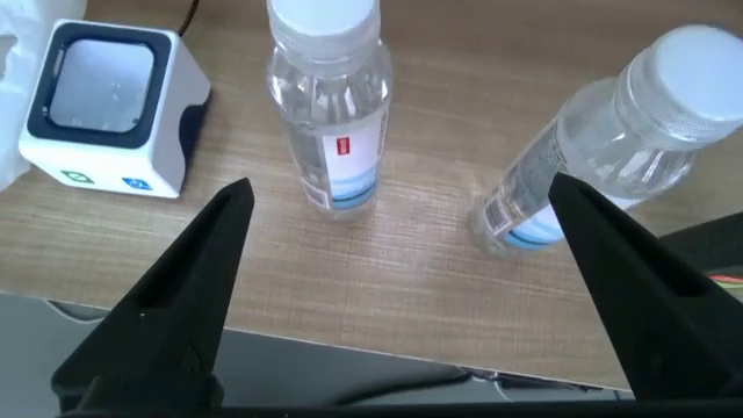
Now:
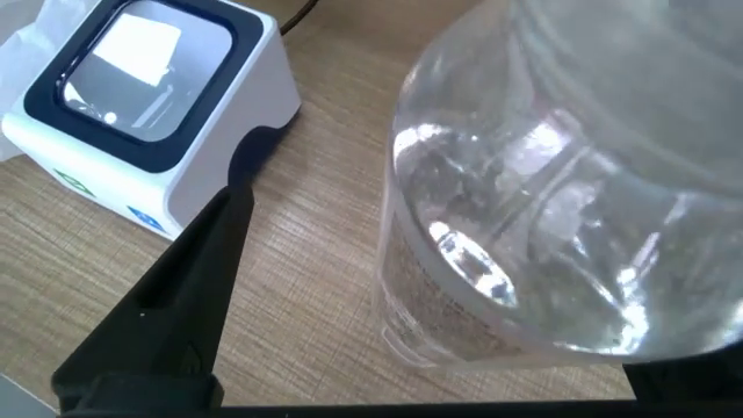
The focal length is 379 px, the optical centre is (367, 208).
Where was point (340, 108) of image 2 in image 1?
[239, 79]
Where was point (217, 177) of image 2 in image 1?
[174, 143]
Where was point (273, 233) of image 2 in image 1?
[222, 173]
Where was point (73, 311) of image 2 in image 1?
[109, 258]
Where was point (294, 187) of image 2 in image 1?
[226, 140]
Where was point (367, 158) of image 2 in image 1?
[268, 108]
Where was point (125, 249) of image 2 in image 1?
[126, 212]
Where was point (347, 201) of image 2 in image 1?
[264, 140]
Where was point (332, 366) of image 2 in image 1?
[284, 237]
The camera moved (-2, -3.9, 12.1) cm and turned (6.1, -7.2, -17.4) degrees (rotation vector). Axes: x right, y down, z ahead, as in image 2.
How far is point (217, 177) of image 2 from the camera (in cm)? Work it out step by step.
In image 1: (174, 143)
Lens distortion: small
With the camera's turn undone = (174, 143) rotated by (-6.1, 7.2, 17.4) degrees = (253, 142)
Disparity in x = 253 - 217 = 36 px
Pixels from centre = 253 - 367 = -114 px
Depth = (focal length × move right - pixels from centre × move ahead) / disparity = (379 × (-2) - (-114) × 12.1) / 36 = (-758 - (-1379.4)) / 36 = 621.4 / 36 = 17.3 cm
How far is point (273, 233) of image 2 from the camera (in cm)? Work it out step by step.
In image 1: (222, 173)
Lens distortion: small
With the camera's turn undone = (222, 173) rotated by (-6.1, 7.2, 17.4) degrees = (285, 181)
Disparity in y = 181 - 233 = -52 px
Pixels from centre = 181 - 208 = -27 px
Depth = (focal length × move down - pixels from centre × move ahead) / disparity = (379 × (-3.9) - (-27) × 12.1) / (-52) = (-1478.1 - (-326.7)) / (-52) = -1151.4 / (-52) = 22.1 cm
